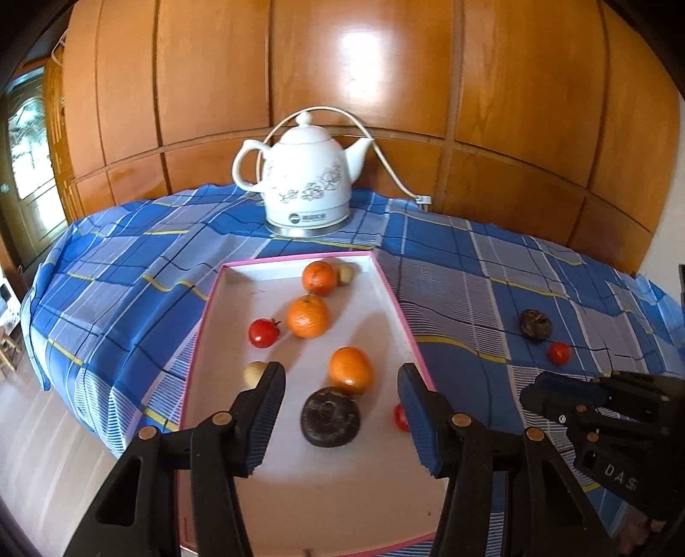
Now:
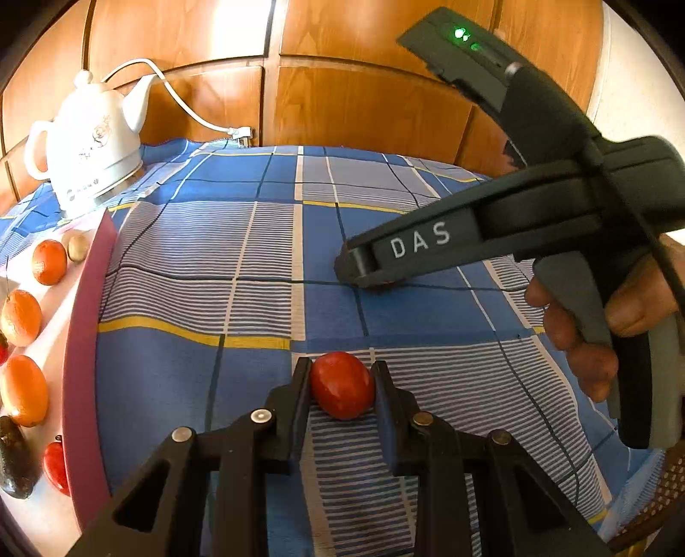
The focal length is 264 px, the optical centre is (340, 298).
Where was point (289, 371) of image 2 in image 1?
[510, 373]
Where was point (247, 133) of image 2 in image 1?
[429, 201]
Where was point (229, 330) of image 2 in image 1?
[480, 350]
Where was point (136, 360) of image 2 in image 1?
[441, 359]
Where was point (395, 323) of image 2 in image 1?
[543, 358]
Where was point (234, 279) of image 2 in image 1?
[473, 324]
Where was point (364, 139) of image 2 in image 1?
[507, 219]
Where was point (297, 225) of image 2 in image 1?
[491, 295]
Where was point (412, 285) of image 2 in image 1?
[549, 340]
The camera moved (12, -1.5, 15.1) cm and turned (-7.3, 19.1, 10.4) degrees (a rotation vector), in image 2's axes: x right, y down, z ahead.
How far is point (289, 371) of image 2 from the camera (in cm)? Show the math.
Same point in image 1: (510, 373)
Lens distortion: too large to triangulate
Depth ≈ 12.1 cm
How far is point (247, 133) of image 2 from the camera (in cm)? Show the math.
Same point in image 1: (429, 201)
Lens distortion: too large to triangulate
Depth ≈ 34.4 cm
